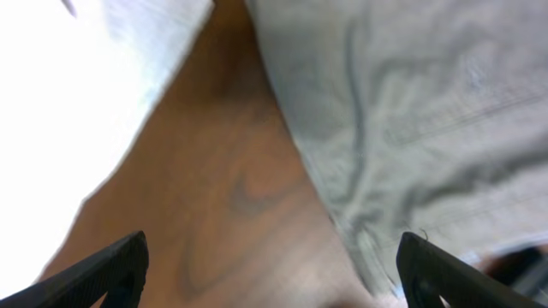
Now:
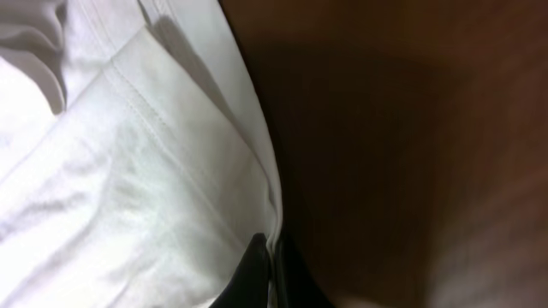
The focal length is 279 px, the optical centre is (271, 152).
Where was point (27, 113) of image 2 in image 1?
[56, 101]
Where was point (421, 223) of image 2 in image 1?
[227, 77]
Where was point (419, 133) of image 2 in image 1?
[217, 49]
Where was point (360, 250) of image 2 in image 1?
[213, 95]
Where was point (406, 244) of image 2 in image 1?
[225, 86]
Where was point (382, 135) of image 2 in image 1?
[206, 53]
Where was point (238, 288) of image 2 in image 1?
on the gripper
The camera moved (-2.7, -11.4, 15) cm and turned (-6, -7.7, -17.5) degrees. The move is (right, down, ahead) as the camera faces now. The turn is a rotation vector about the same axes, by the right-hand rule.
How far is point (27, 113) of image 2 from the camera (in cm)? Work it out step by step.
Same point in image 1: (56, 101)
Lens distortion: small
Without the rotation = (56, 101) rotated by (6, 7.7, 17.5) degrees = (131, 22)
Parallax in x = 131 - 27 = 104 px
Pixels from centre = 131 - 271 = -140 px
Depth = (focal length · move right - pixels from centre · move ahead) / parallax = (279 · (-2.7) - (-140) · 15) / 104 = (-753.3 - (-2100)) / 104 = 1346.7 / 104 = 12.9 cm
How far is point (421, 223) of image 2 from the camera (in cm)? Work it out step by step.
Same point in image 1: (227, 77)
Lens distortion: small
Without the rotation = (227, 77) rotated by (6, 7.7, 17.5) degrees = (293, 41)
Parallax in y = 41 - 223 = -182 px
Pixels from centre = 41 - 152 = -111 px
Depth = (focal length · move down - pixels from centre · move ahead) / parallax = (279 · (-11.4) - (-111) · 15) / (-182) = (-3180.6 - (-1665)) / (-182) = -1515.6 / (-182) = 8.3 cm
